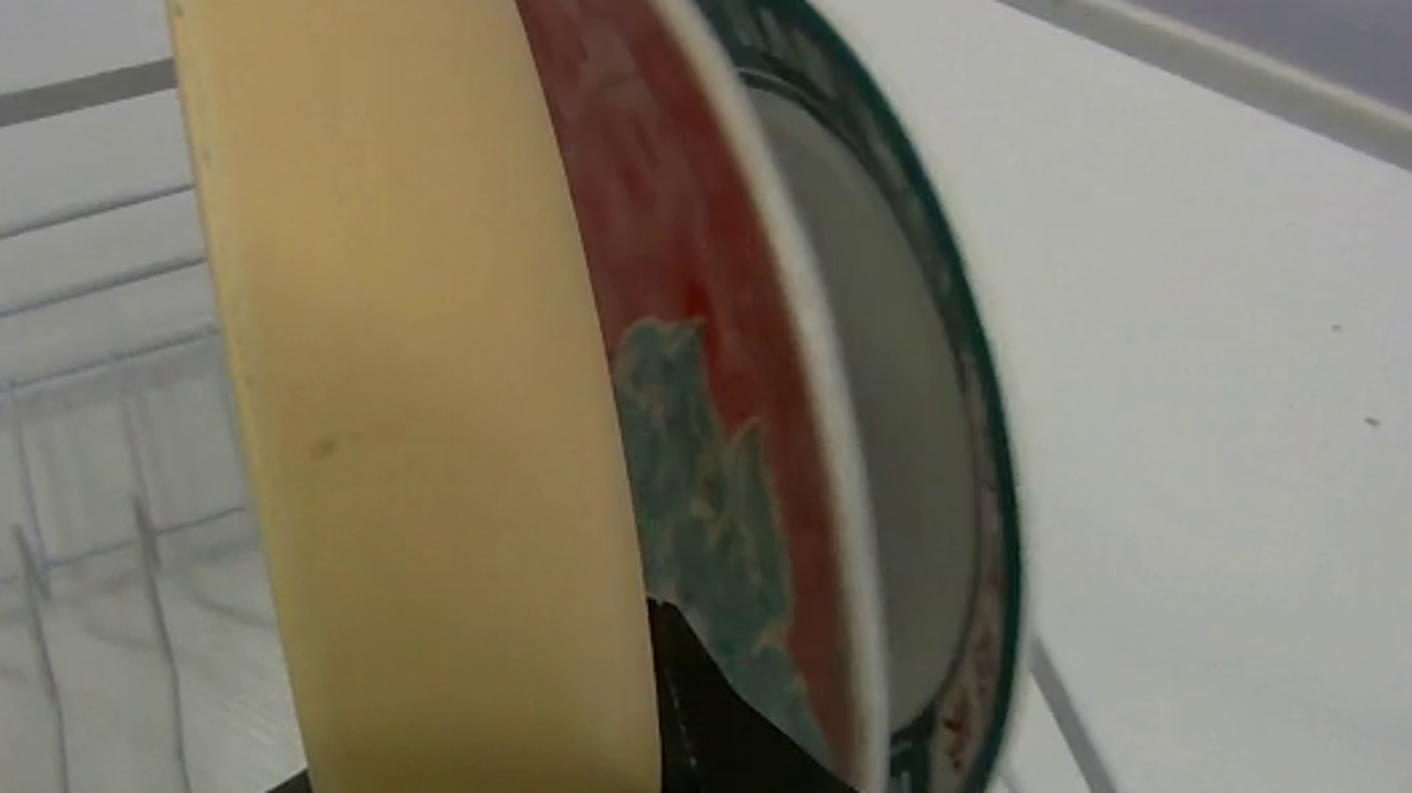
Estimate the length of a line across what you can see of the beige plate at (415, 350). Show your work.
Actual span: about 2.3 cm
Opposite edges: (258, 502), (618, 435)
Apparent span = sqrt((618 - 258)^2 + (502 - 435)^2) = 366 px
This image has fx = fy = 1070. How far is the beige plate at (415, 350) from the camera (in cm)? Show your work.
Distance = focal length * actual span / apparent span = 1070 * 2.3 / 366 = 6.7 cm
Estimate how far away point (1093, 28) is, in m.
0.440
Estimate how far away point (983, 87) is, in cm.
41.5
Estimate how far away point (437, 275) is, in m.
0.062
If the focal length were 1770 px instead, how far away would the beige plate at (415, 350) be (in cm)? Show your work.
Distance = focal length * actual span / apparent span = 1770 * 2.3 / 366 = 11.1 cm
